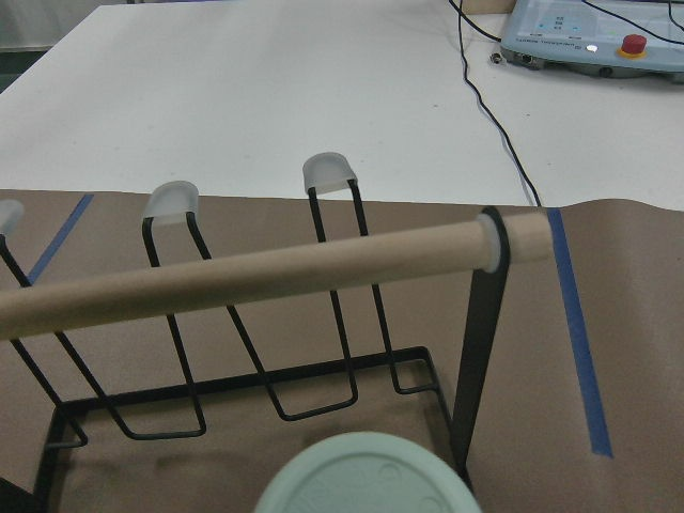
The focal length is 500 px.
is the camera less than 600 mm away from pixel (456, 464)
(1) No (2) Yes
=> (2) Yes
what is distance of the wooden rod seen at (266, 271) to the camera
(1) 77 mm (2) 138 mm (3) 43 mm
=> (2) 138 mm
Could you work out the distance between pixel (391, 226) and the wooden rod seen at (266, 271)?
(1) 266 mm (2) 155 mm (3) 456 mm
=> (1) 266 mm
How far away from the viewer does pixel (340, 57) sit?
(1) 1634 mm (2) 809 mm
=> (2) 809 mm
